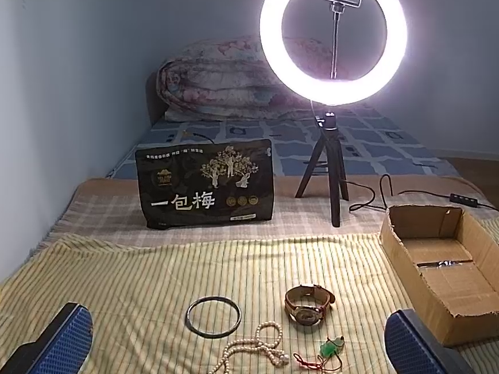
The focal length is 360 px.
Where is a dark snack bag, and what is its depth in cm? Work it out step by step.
Pixel: (187, 184)
Edges: (139, 189), (272, 178)
Size in the image = sqrt((272 - 139)**2 + (189 - 178)**2) = 133 px
Physical size ~ 23.2 cm
Distance from the camera = focal length * physical size / size in the image = 360 * 23.2 / 133 = 62.8 cm
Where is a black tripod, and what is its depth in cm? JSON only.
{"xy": [327, 139], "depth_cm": 61.9}
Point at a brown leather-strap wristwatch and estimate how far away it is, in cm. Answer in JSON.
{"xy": [298, 297], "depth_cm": 46.2}
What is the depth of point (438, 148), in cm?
191.4
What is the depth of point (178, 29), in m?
1.63
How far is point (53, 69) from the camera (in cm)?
61.2
